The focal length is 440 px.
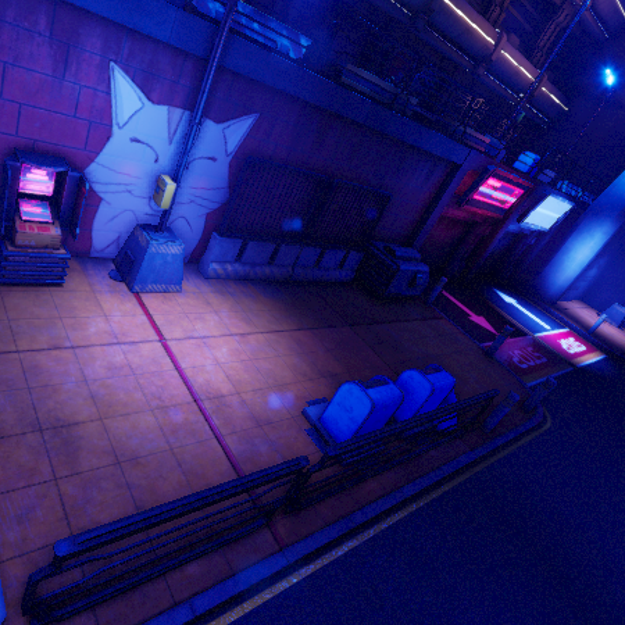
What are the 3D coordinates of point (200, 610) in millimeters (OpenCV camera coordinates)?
(-1129, 2962, 4466)

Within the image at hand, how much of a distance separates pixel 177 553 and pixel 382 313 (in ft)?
29.2

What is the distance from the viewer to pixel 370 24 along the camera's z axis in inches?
347

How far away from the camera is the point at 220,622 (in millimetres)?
4639

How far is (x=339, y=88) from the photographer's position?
913cm

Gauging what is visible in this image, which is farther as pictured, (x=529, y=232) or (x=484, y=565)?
(x=529, y=232)

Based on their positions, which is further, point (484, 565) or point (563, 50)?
point (563, 50)

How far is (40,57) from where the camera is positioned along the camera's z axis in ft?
19.8

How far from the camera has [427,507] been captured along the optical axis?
7414 millimetres

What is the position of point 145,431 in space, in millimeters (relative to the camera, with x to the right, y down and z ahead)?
(-2242, 1569, 5842)

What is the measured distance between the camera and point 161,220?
26.6 feet

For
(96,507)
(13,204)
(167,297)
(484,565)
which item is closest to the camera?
(96,507)

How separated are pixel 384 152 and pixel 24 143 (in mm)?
8240

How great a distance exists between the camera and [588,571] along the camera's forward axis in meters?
7.95

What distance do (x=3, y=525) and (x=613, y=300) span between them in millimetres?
29665

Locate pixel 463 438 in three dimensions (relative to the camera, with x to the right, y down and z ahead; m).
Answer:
(3.00, 2.51, 9.21)

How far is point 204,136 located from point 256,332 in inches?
155

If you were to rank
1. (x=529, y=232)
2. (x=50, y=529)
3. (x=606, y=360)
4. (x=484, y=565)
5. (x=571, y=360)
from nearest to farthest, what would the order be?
(x=50, y=529)
(x=484, y=565)
(x=571, y=360)
(x=606, y=360)
(x=529, y=232)

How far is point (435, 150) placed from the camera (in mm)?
12403

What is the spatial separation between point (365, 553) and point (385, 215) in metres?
9.67

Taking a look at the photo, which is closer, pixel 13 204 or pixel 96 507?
pixel 96 507

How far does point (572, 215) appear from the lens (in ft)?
75.3

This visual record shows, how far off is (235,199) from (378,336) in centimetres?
490
